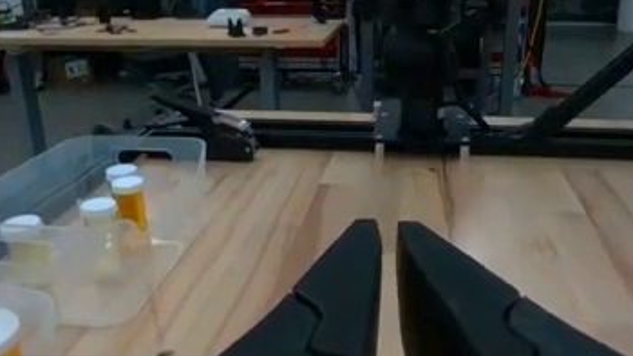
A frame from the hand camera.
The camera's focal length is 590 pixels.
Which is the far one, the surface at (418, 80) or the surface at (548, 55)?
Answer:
The surface at (548, 55)
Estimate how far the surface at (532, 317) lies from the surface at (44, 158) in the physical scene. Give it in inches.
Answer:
20.8 in
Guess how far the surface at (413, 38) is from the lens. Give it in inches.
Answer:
26.9 in
